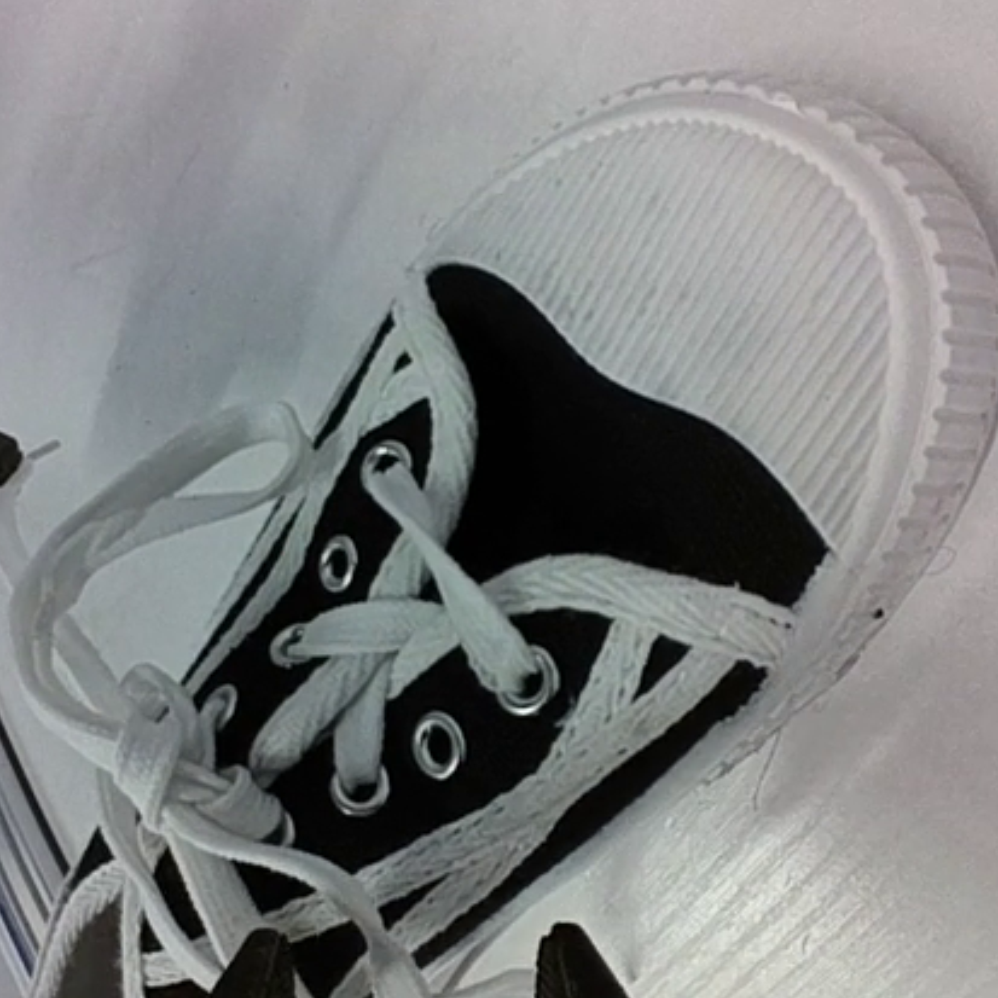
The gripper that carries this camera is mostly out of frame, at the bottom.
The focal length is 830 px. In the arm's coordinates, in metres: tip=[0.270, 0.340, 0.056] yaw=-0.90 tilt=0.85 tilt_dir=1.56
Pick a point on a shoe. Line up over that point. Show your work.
Shoe: at (646, 453)
Where the gripper would land: (504, 919)
Offset right in the picture ~ 0.019 m
Offset up in the picture ~ 0.061 m
Picture right, in the arm's axes = (cos(yaw), sin(yaw)) = (cos(-0.90), sin(-0.90)) = (0.622, -0.783)
Picture up, in the arm's axes = (-sin(yaw), cos(yaw)) = (0.783, 0.622)
Move = offset right * picture right + offset up * picture up = 0.019 * (0.622, -0.783) + 0.061 * (0.783, 0.622) = (0.060, 0.023) m
Target = tip + move = (0.270, 0.340) + (0.060, 0.023) = (0.330, 0.363) m
Distance to move = sqrt(0.060**2 + 0.023**2) = 0.064 m
Already lined up (within 0.02 m)? 0.064 >= 0.02, so no
